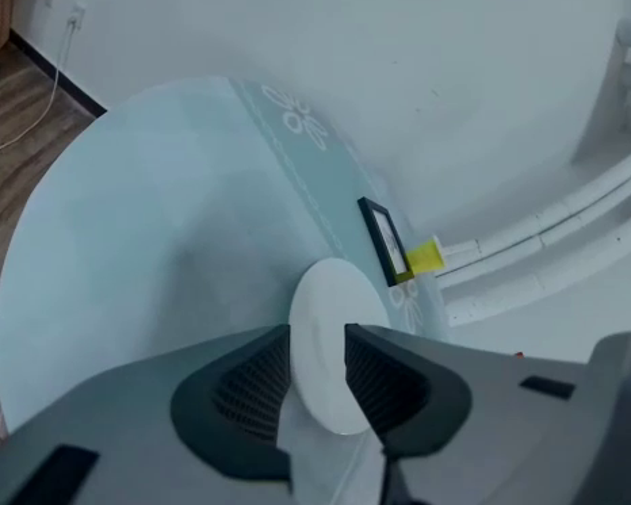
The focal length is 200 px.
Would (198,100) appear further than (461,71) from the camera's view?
No

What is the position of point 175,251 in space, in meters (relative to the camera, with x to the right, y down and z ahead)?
(-0.076, 0.001, 0.099)

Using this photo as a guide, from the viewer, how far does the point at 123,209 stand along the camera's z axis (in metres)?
0.082

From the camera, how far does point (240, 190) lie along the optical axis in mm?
151

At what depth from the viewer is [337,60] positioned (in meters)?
0.422

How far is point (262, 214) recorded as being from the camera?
16.0 centimetres

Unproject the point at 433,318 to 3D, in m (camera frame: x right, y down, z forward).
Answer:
(0.276, 0.161, 0.440)

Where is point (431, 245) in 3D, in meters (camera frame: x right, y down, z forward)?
(0.225, -0.009, 0.369)

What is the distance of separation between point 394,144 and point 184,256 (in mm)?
723

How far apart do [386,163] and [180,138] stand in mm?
709

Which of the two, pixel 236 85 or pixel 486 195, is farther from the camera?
pixel 486 195

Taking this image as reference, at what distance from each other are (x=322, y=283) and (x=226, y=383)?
0.120 m

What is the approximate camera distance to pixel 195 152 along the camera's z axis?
127mm

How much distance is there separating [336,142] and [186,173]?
34.7cm

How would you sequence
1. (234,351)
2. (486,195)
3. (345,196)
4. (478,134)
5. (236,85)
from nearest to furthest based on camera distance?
(234,351), (236,85), (345,196), (478,134), (486,195)

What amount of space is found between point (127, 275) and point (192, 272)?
34 millimetres

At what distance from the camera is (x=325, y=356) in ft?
0.487

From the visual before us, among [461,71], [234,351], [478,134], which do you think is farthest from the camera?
[478,134]

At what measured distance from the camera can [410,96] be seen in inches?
19.07

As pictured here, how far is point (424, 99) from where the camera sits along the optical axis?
1.587ft

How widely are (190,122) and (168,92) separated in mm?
38

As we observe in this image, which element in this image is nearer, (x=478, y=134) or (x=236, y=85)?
(x=236, y=85)

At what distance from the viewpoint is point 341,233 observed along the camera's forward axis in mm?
251
